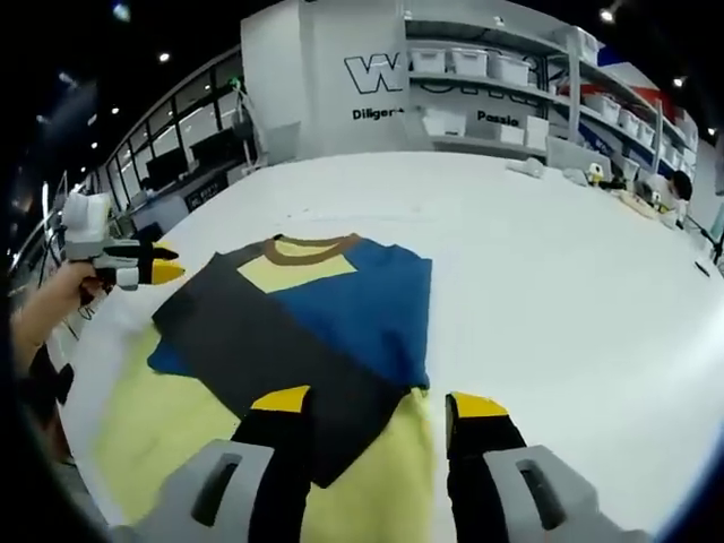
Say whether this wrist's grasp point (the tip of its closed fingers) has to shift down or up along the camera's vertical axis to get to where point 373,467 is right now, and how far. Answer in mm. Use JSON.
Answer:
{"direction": "down", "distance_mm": 56}

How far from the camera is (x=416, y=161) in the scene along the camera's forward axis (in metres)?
0.682

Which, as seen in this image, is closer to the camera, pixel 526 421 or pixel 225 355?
pixel 526 421

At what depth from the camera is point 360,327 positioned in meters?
0.196

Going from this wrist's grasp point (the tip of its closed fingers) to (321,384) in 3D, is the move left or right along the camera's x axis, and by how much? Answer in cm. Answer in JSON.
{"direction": "left", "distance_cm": 5.0}

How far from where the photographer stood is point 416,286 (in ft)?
0.737

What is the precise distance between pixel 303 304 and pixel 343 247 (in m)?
0.100

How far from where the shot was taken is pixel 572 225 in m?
0.324

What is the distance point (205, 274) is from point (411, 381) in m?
0.313

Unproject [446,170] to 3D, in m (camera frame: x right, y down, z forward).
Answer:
(0.194, -0.310, 0.582)

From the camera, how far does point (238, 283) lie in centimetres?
25.9

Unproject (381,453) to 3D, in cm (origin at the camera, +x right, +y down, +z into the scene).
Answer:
(0.4, 10.4, 12.0)

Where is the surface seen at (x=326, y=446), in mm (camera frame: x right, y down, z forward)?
(-31, 104, 125)

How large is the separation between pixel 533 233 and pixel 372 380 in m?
0.320

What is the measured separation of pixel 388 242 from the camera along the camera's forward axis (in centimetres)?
30.3

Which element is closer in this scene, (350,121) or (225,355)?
(225,355)

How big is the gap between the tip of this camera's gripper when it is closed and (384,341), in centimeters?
5.7

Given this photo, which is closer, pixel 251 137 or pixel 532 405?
pixel 532 405

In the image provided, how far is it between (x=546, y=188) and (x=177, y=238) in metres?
0.981

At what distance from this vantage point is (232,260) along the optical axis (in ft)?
0.991

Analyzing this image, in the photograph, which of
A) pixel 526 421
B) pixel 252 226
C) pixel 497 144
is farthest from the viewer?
pixel 497 144

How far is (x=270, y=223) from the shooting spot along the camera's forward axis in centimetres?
39.4

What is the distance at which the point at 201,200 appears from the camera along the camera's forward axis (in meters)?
1.639

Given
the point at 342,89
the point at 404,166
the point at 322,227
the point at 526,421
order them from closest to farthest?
the point at 526,421, the point at 322,227, the point at 404,166, the point at 342,89

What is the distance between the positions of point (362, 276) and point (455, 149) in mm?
2329

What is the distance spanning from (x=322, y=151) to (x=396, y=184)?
2.271 meters

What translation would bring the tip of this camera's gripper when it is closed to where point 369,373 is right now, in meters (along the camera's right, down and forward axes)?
(-0.016, 0.009, 0.035)
